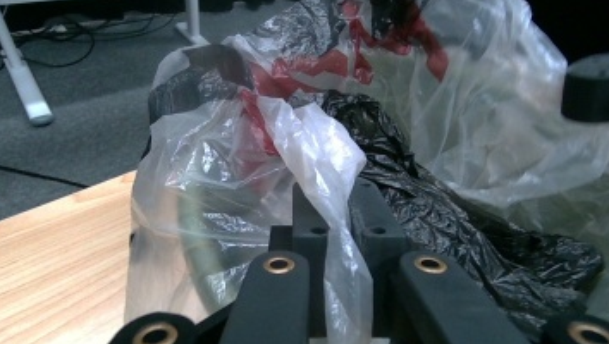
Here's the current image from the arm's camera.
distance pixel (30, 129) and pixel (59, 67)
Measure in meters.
Roughly 0.389 m in a straight line.
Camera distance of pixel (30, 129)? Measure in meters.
It's about 1.230 m away.
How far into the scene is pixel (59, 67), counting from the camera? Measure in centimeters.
The camera is 149.2 cm from pixel (59, 67).
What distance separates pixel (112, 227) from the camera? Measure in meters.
Roughly 0.334 m from the viewpoint.
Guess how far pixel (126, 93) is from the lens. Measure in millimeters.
Somewhere near 1451 mm.
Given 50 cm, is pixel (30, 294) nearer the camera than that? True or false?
true
